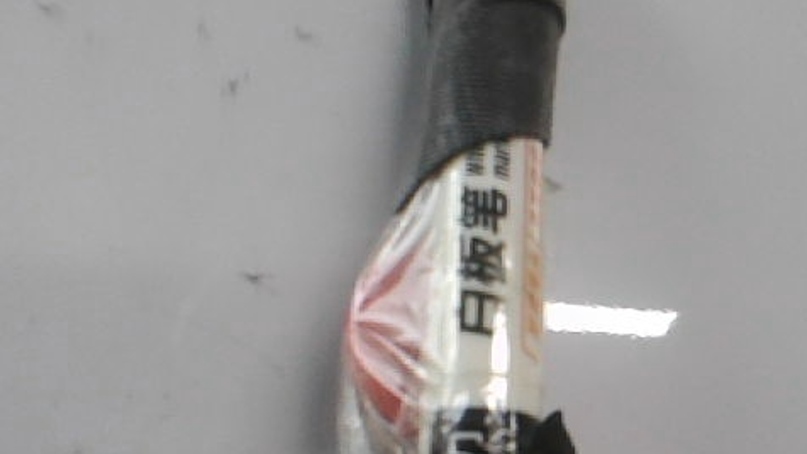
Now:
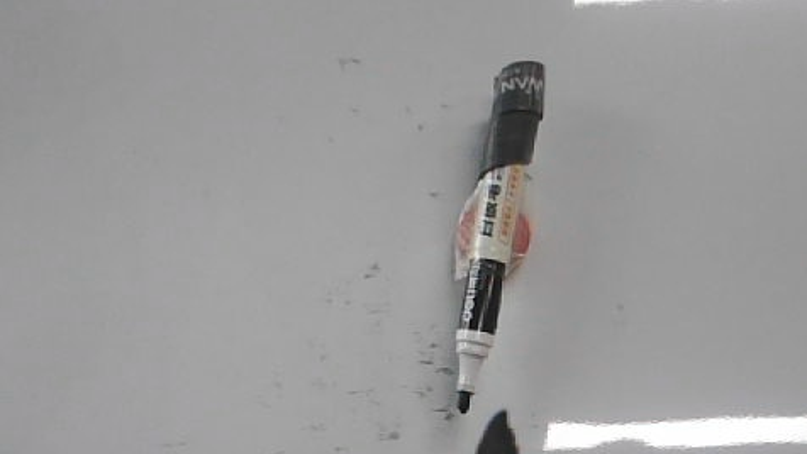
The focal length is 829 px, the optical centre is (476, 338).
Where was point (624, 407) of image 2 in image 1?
out of view
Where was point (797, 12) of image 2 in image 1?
out of view
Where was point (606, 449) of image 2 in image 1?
out of view
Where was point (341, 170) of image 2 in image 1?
[4, 194]
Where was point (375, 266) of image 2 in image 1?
out of view
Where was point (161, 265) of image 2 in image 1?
out of view
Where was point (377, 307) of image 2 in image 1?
out of view
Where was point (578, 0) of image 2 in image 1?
out of view
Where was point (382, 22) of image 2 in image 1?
out of view
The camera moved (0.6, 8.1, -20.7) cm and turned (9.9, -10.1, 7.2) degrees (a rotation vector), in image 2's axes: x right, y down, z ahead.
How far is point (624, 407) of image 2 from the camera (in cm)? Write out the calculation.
Match in image 1: out of view, so can't triangulate
Estimated depth: about 33.2 cm
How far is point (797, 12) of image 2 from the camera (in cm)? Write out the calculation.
Match in image 1: out of view, so can't triangulate
Estimated depth: about 36.3 cm
